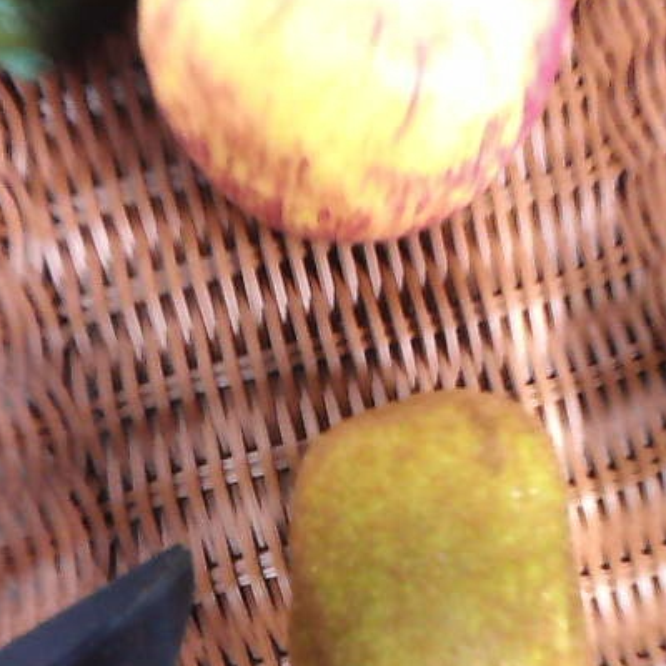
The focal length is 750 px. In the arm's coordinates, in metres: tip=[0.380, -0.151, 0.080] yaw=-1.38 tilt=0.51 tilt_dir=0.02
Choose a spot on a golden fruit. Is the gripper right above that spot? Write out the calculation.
Golden fruit: pixel (437, 588)
Where the gripper would land: (444, 562)
Offset right in the picture ~ -0.002 m
Offset up in the picture ~ -0.004 m
Picture right, in the arm's axes = (cos(yaw), sin(yaw)) = (cos(-1.38), sin(-1.38)) = (0.190, -0.982)
Picture up, in the arm's axes = (-sin(yaw), cos(yaw)) = (0.982, 0.190)
Move = offset right * picture right + offset up * picture up = -0.002 * (0.190, -0.982) + (-0.004) * (0.982, 0.190) = (-0.004, 0.001) m
Goal = tip + move = (0.380, -0.151) + (-0.004, 0.001) = (0.376, -0.150) m
Length of the move = sqrt((-0.004)**2 + 0.001**2) = 0.004 m
Lined up (within 0.02 m)? 0.004 < 0.02, so yes
